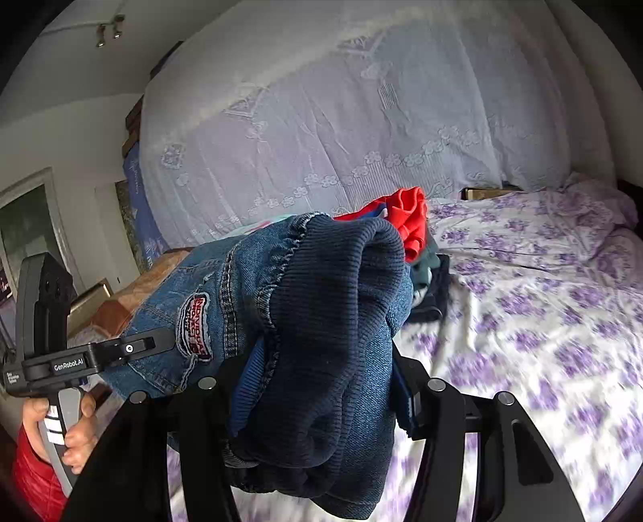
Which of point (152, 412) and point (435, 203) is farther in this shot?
point (435, 203)

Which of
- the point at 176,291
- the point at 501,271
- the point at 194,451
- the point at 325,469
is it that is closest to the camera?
the point at 194,451

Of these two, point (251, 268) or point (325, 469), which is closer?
point (325, 469)

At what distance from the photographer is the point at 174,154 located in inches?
34.25

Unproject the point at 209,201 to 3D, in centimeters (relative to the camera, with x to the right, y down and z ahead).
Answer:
(-48.3, -30.7, 94.6)

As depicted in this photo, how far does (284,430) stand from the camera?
0.251 feet

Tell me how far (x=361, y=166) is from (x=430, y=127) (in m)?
0.235

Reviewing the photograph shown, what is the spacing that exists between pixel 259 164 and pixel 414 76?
1.920 feet

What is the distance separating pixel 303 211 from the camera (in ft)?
2.730

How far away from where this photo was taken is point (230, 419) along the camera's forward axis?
70mm

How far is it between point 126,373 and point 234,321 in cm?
13.0

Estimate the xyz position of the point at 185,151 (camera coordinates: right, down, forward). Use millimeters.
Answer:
(-592, -523, 850)

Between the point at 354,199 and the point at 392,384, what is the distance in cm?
70.3

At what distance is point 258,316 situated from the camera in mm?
109

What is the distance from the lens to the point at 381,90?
0.521 m

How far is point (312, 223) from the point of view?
116mm

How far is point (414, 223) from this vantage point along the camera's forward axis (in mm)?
336
